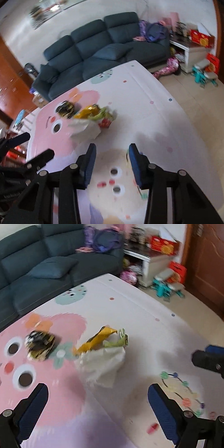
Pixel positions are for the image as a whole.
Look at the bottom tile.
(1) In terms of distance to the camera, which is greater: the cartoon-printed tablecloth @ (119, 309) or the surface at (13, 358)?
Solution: The cartoon-printed tablecloth @ (119, 309)
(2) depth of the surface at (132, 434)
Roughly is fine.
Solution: 19 centimeters
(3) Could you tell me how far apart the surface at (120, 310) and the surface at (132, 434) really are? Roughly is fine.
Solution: 30 centimeters
